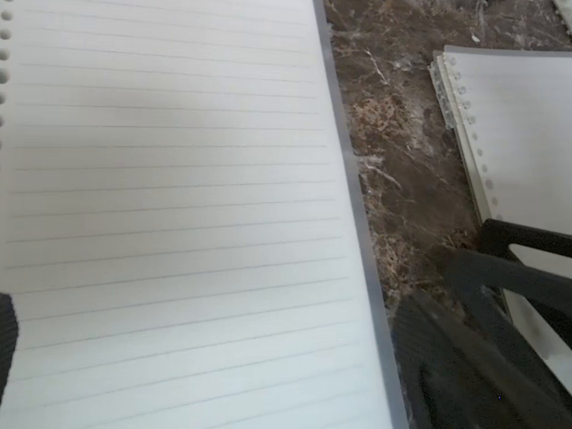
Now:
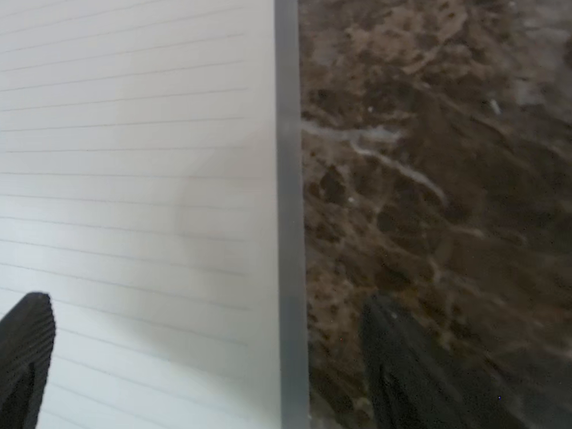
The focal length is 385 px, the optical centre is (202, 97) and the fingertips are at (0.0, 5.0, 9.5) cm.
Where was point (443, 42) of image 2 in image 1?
[389, 118]
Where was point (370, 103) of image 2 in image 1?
[368, 143]
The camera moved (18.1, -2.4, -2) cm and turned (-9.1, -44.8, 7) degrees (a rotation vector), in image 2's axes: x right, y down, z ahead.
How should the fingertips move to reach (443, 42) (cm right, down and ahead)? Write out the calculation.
Same point in image 1: (389, 118)
Lens distortion: small
Without the rotation = (389, 118) rotated by (9.1, 44.8, -7) degrees = (1317, -73)
Shift in x = 1317 - 443 = 874 px
Pixels from centre = 1317 - 202 = 1115 px
Depth = (focal length * move right - pixels from centre * move ahead) / shift = (385 * 18.1 - 1115 * (-2)) / 874 = (6968.5 - (-2230)) / 874 = 9198.5 / 874 = 10.5 cm
Right of the camera = (x - centre x) * depth / focal length = (443 - 202) * 10.5 / 385 = 6.6 cm
Down from the camera = (y - centre y) * depth / focal length = (42 - 97) * 10.5 / 385 = -1.5 cm
Offset = (right, down, depth) - fingertips = (6.6, -1.5, 10.5) - (0.0, 5.0, 9.5) = (6.6, -6.5, 1.0) cm
Between the fingers? no
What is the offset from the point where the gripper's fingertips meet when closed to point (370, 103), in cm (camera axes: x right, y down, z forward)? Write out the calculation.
Same point in image 1: (368, 143)
Lens distortion: small
Without the rotation = (368, 143) rotated by (9.1, 44.8, -7) degrees = (1167, 9)
Shift in x = 1167 - 370 = 797 px
Pixels from centre = 1167 - 202 = 965 px
Depth = (focal length * move right - pixels from centre * move ahead) / shift = (385 * 18.1 - 965 * (-2)) / 797 = (6968.5 - (-1930)) / 797 = 8898.5 / 797 = 11.2 cm
Right of the camera = (x - centre x) * depth / focal length = (370 - 202) * 11.2 / 385 = 4.9 cm
Down from the camera = (y - centre y) * depth / focal length = (103 - 97) * 11.2 / 385 = 0.2 cm
Offset = (right, down, depth) - fingertips = (4.9, 0.2, 11.2) - (0.0, 5.0, 9.5) = (4.9, -4.8, 1.7) cm
Between the fingers? no
